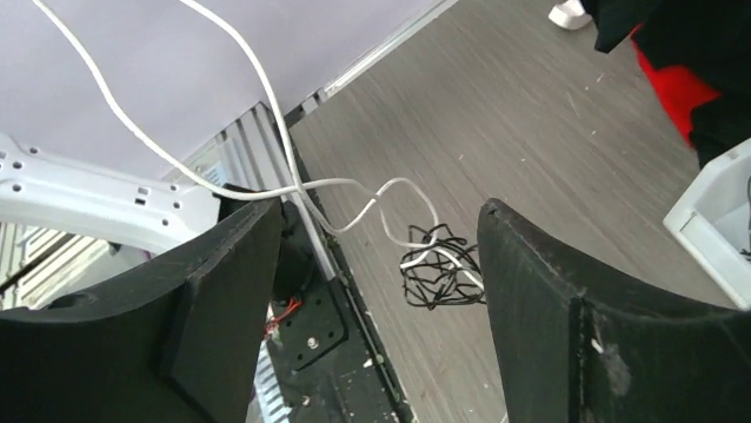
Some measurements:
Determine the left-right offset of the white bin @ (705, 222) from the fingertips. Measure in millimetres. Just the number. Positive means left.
-239
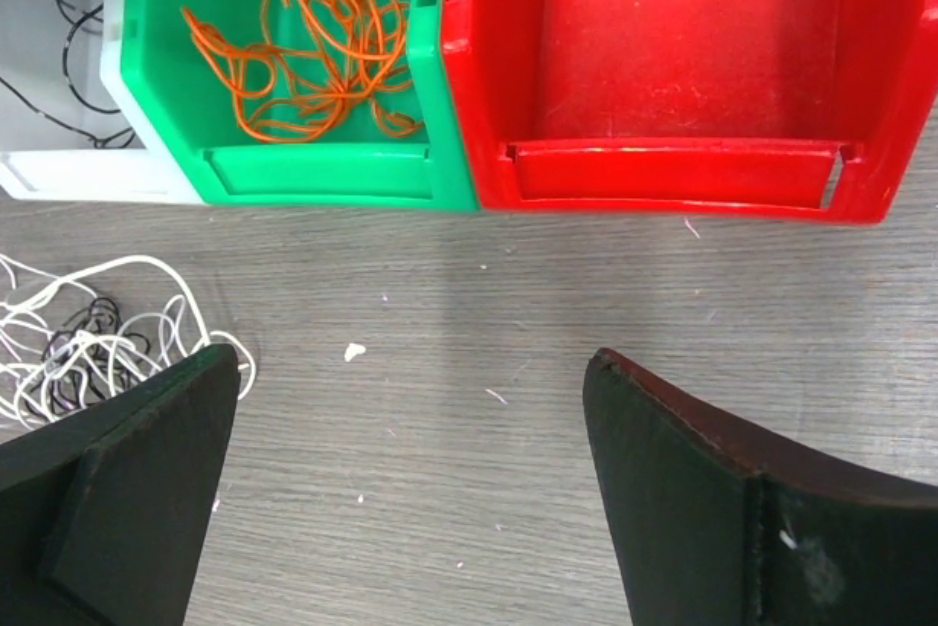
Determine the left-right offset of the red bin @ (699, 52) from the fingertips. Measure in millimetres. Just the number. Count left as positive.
-101
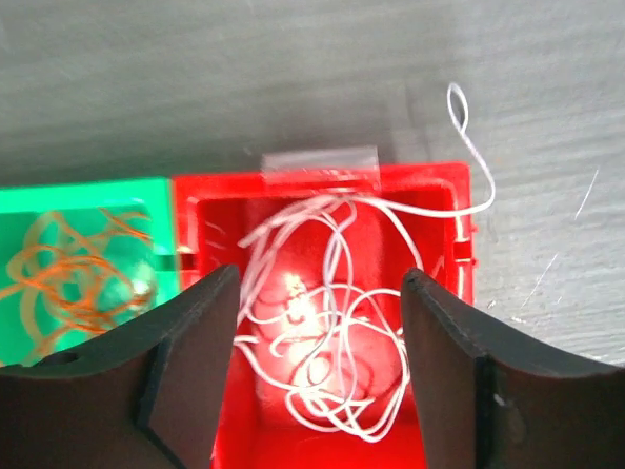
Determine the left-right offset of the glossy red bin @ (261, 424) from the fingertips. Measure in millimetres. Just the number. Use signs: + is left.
36
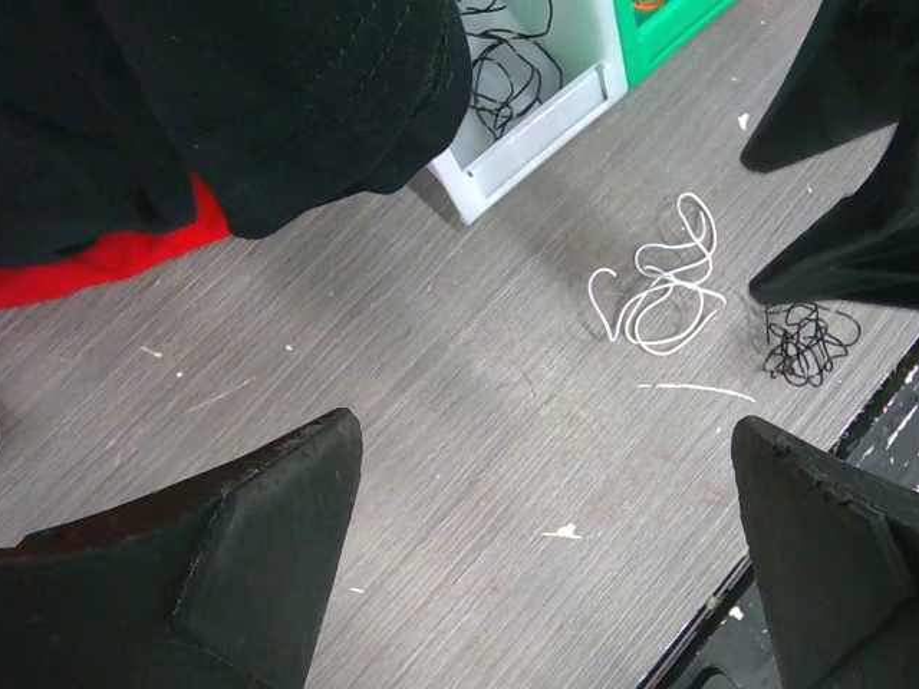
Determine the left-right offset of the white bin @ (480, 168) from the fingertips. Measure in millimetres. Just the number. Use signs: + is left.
35
